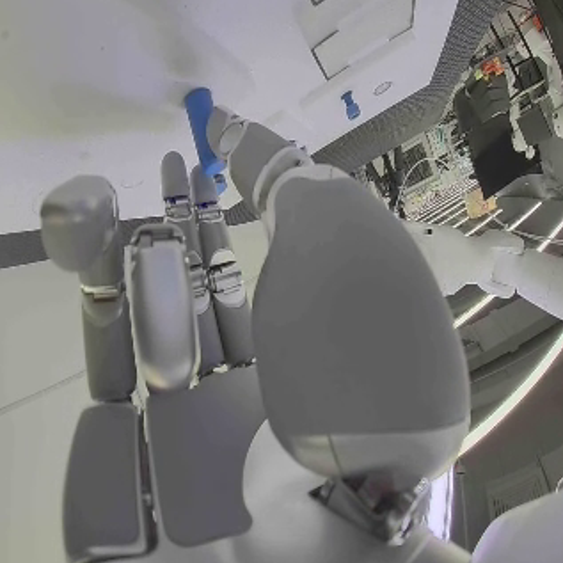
Prompt: Give me the depth of the surface at (325, 130). (Unit: m) Round it.
Response: 0.26

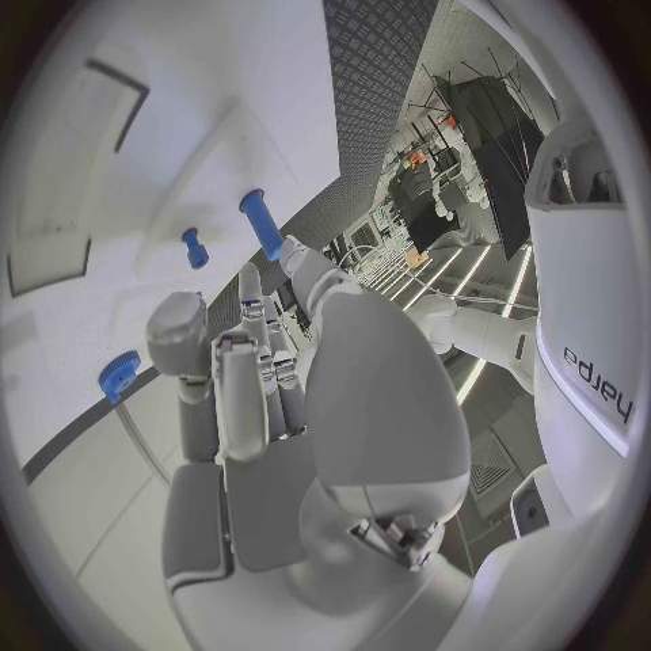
Prompt: Give me the depth of the surface at (185, 179). (Unit: m) Round it.
Response: 0.06

